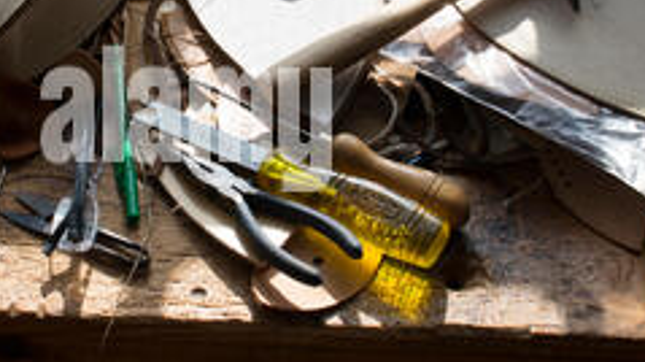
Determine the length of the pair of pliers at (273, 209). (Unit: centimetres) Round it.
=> End to end, the pair of pliers at (273, 209) spans about 15 centimetres.
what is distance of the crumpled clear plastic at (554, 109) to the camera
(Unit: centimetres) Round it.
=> The distance between the lens and the crumpled clear plastic at (554, 109) is 144 centimetres.
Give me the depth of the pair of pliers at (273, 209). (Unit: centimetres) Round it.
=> In this image, the depth of the pair of pliers at (273, 209) is roughly 140 centimetres.
